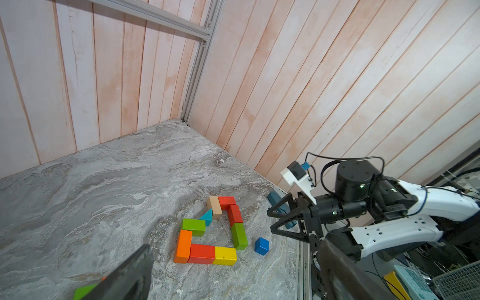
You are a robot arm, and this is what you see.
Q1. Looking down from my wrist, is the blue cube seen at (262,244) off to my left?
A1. No.

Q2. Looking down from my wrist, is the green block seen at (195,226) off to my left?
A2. Yes.

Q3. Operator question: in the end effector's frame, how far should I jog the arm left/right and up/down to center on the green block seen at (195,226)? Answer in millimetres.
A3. Move 101 mm left and 262 mm down.

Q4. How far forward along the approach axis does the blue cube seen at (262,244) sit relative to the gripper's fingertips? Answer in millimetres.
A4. About 255 mm, forward only.

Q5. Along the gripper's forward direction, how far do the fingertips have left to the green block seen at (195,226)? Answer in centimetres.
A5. Still 24.1 cm.

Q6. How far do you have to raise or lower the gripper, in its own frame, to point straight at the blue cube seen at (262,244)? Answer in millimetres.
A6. Go 345 mm down.

